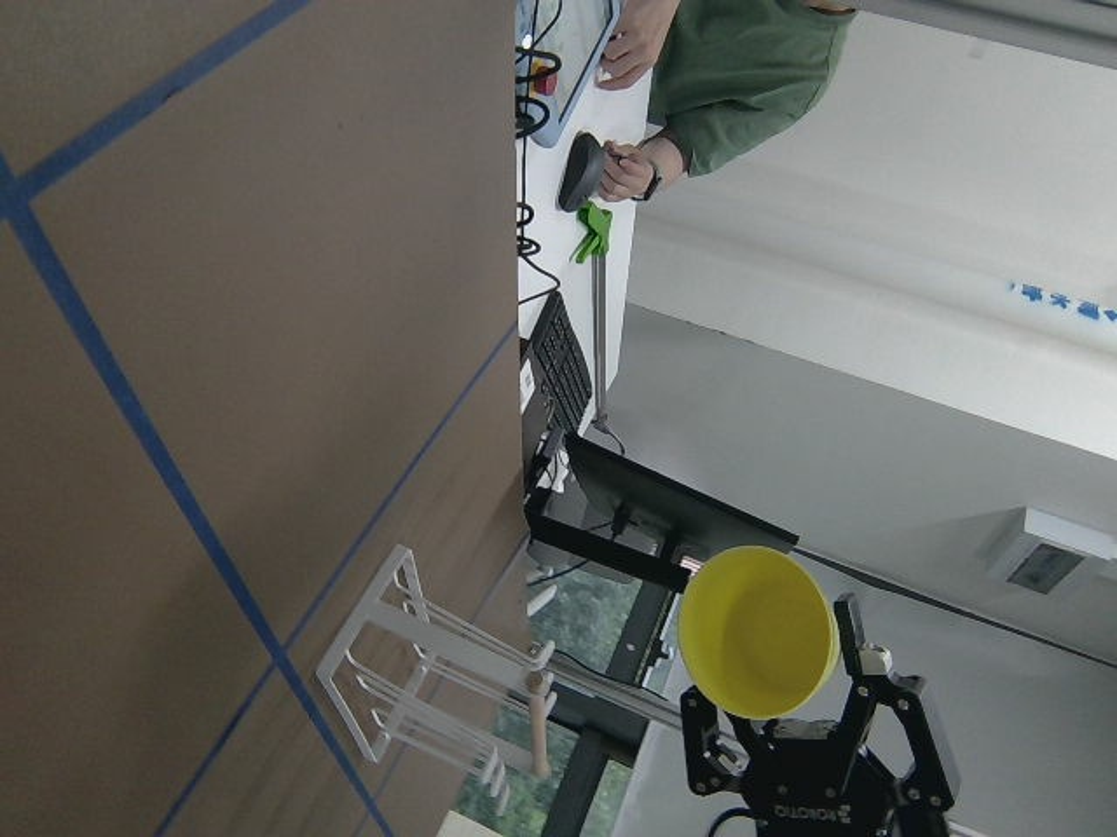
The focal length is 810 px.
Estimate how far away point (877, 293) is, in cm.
246.6
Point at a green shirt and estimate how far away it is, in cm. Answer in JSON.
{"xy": [746, 65], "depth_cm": 136.3}
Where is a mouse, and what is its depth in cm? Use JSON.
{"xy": [583, 173], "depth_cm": 110.3}
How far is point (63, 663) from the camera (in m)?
0.367
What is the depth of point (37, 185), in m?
0.300
